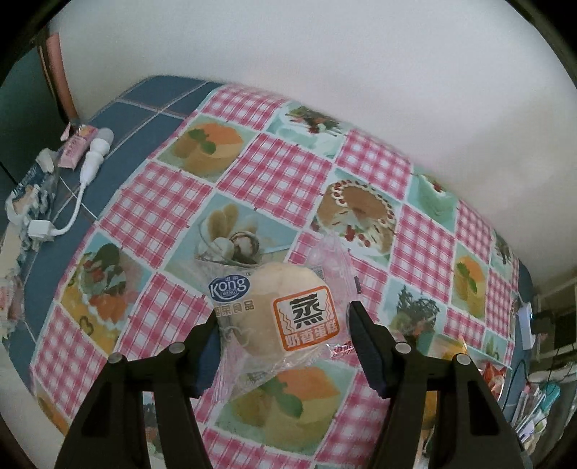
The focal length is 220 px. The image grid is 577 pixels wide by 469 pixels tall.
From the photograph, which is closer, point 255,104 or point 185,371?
point 185,371

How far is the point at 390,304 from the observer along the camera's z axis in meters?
0.242

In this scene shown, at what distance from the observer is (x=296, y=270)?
105 mm

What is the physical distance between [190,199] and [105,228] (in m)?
0.125

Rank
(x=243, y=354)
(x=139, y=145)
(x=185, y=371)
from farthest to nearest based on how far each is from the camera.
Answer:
(x=139, y=145)
(x=243, y=354)
(x=185, y=371)

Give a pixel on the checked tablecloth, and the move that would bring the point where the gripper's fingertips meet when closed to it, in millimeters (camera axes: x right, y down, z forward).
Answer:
(281, 169), offset (-7, -141, 159)

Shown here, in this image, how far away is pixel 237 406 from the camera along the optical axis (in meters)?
0.172

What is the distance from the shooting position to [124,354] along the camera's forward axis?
0.546ft

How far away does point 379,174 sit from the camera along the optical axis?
30.9 centimetres

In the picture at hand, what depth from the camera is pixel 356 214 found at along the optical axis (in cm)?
28.2

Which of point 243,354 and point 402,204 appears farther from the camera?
point 402,204

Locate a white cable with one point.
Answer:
(90, 158)

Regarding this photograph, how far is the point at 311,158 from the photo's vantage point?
0.302 metres

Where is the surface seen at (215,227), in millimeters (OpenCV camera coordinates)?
(-82, -23, 242)

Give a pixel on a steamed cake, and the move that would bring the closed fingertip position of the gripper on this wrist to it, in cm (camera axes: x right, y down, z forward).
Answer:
(288, 310), offset (0.1, -0.7, -3.6)

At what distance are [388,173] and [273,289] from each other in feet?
0.992

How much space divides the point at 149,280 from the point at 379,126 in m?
0.418

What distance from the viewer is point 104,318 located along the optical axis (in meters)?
0.175

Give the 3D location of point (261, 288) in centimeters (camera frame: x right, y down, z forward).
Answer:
(-1.2, 1.9, 9.9)

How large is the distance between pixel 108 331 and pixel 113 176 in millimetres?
220
